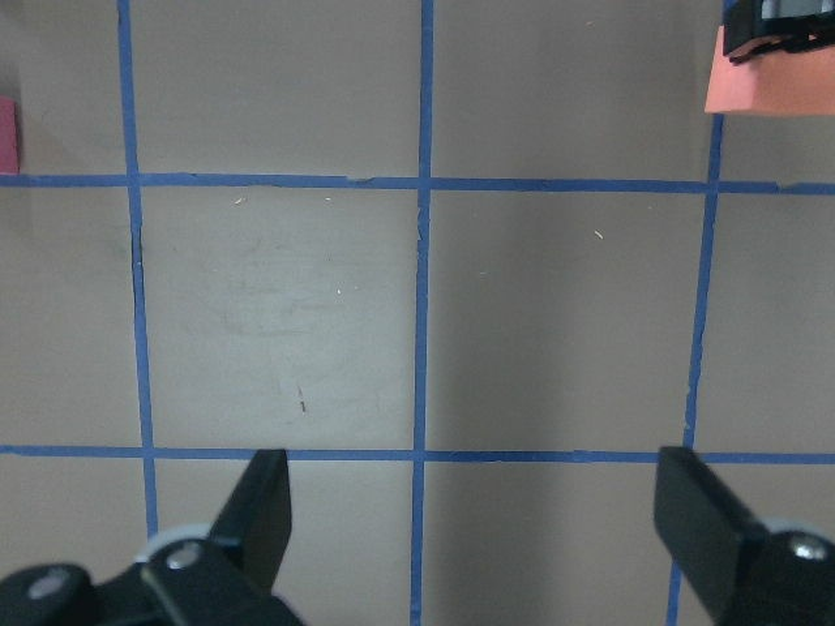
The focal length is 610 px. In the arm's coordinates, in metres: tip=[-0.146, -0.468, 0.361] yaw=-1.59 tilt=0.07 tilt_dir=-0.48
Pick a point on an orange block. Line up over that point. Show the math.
Orange block: at (778, 84)
Going straight down, the gripper lands at: (438, 296)
Offset right in the image ≈ 0.217 m
Offset up in the image ≈ 0.146 m
Image right, in the arm's axes = (cos(yaw), sin(yaw)) = (cos(-1.59), sin(-1.59)) = (-0.019, -1.000)
Image up, in the arm's axes = (-sin(yaw), cos(yaw)) = (1.000, -0.019)
Move = offset right × image right + offset up × image up = 0.217 × (-0.019, -1.000) + 0.146 × (1.000, -0.019) = (0.142, -0.220) m
Target = tip + move = (-0.146, -0.468) + (0.142, -0.220) = (-0.004, -0.688) m
Distance to move = √(0.142² + (-0.220)²) = 0.262 m
Lined up before the move (within 0.02 m)? 0.262 ≥ 0.02, so no
